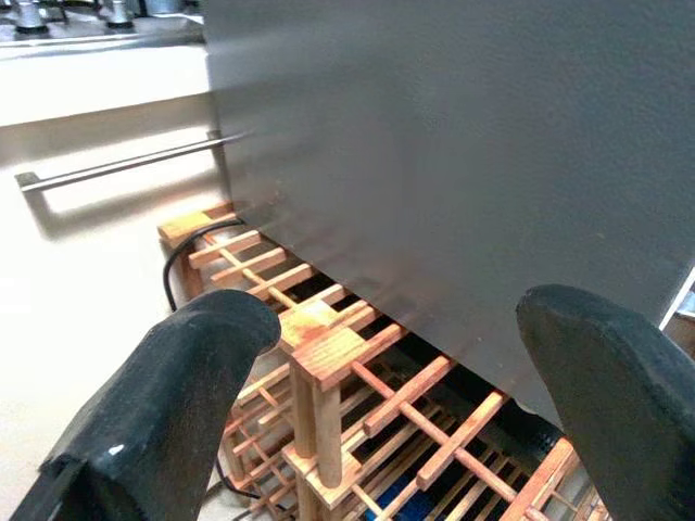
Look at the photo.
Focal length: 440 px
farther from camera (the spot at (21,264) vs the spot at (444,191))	the spot at (21,264)
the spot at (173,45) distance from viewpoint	0.45 meters
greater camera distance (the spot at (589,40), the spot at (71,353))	the spot at (71,353)
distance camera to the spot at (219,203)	0.53 meters
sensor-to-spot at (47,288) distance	0.44 meters
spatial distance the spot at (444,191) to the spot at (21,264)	0.39 meters
